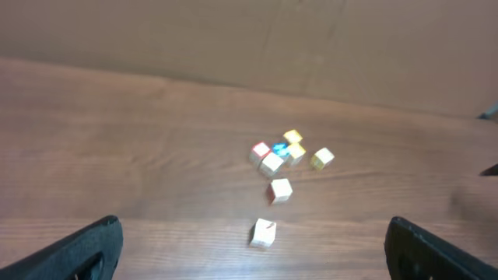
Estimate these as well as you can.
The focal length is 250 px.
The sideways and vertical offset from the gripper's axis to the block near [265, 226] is 2.4 cm right and 22.4 cm down.
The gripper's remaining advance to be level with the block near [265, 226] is 22.6 cm.
